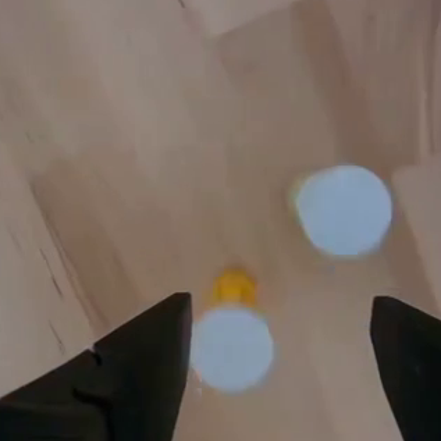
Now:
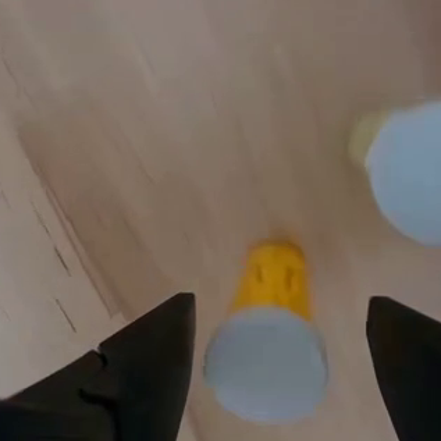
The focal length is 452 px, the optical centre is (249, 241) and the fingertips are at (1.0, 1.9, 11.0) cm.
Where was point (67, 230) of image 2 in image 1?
[65, 264]
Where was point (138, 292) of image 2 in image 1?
[119, 312]
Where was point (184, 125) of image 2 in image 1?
[161, 182]
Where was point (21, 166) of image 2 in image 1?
[30, 212]
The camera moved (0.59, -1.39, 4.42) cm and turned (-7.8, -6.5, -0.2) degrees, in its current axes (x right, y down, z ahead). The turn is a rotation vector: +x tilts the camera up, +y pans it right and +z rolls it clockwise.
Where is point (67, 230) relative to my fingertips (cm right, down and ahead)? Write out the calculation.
Same point in image 1: (65, 264)
Lens distortion: small
With the camera's turn undone = (65, 264) rotated by (7.8, 6.5, 0.2) degrees = (122, 202)
Shift in x = 122 − 67 = 55 px
Pixels from centre = 122 − 249 = -127 px
Depth = (focal length × move right − pixels from centre × move ahead) / shift = (452 × 0.59 − (-127) × 4.42) / 55 = (266.68 − (-561.34)) / 55 = 828.02 / 55 = 15.1 cm
Right of the camera = (x − centre x) × depth / focal length = (67 − 249) × 15.1 / 452 = -6.1 cm
Down from the camera = (y − centre y) × depth / focal length = (230 − 241) × 15.1 / 452 = -0.4 cm
From the fingertips = (right, down, depth) − fingertips = (-6.1, -0.4, 15.1) − (1.0, 1.9, 11.0) = (-7.1, -2.3, 4.1) cm
Between the fingers? no
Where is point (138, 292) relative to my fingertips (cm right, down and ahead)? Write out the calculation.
Same point in image 1: (119, 312)
Lens distortion: small
With the camera's turn undone = (119, 312) rotated by (7.8, 6.5, 0.2) degrees = (174, 248)
Shift in y = 248 − 292 = -44 px
Pixels from centre = 248 − 241 = 7 px
Depth = (focal length × move down − pixels from centre × move ahead) / shift = (452 × (-1.39) − 7 × 4.42) / (-44) = (-628.28 − 30.94) / (-44) = -659.22 / (-44) = 15.0 cm
Right of the camera = (x − centre x) × depth / focal length = (138 − 249) × 15.0 / 452 = -3.7 cm
Down from the camera = (y − centre y) × depth / focal length = (292 − 241) × 15.0 / 452 = 1.7 cm
From the fingertips = (right, down, depth) − fingertips = (-3.7, 1.7, 15.0) − (1.0, 1.9, 11.0) = (-4.7, -0.2, 4.0) cm
Between the fingers? no
